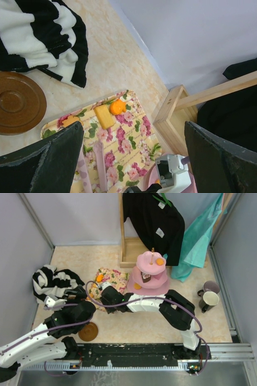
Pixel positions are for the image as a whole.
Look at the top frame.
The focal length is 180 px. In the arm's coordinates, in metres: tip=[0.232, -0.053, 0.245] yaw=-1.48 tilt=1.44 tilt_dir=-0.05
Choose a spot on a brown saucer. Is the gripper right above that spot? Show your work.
Brown saucer: at (7, 102)
Spot straight below the gripper: (28, 160)
Gap right in the picture: about -0.058 m
Gap up in the picture: about 0.084 m
Picture right, in the arm's axes = (cos(yaw), sin(yaw)) = (cos(-1.48), sin(-1.48)) = (0.091, -0.996)
Picture up, in the arm's axes = (-sin(yaw), cos(yaw)) = (0.996, 0.091)
Move = gap right * picture right + gap up * picture up = -0.058 * (0.091, -0.996) + 0.084 * (0.996, 0.091) = (0.078, 0.065) m
Goal = tip + move = (0.232, -0.053) + (0.078, 0.065) = (0.310, 0.012) m
Distance to move = sqrt(0.078^2 + 0.065^2) = 0.102 m
Lined up (within 0.02 m)? 0.102 >= 0.02, so no
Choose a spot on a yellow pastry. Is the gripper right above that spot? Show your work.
Yellow pastry: at (104, 116)
Spot straight below the gripper: (28, 160)
Gap right in the picture: about 0.133 m
Gap up in the picture: about 0.116 m
Picture right, in the arm's axes = (cos(yaw), sin(yaw)) = (cos(-1.48), sin(-1.48)) = (0.091, -0.996)
Picture up, in the arm's axes = (-sin(yaw), cos(yaw)) = (0.996, 0.091)
Move = gap right * picture right + gap up * picture up = 0.133 * (0.091, -0.996) + 0.116 * (0.996, 0.091) = (0.128, -0.122) m
Goal = tip + move = (0.232, -0.053) + (0.128, -0.122) = (0.360, -0.175) m
Distance to move = sqrt(0.128^2 + (-0.122)^2) = 0.177 m
Lined up (within 0.02 m)? 0.177 >= 0.02, so no
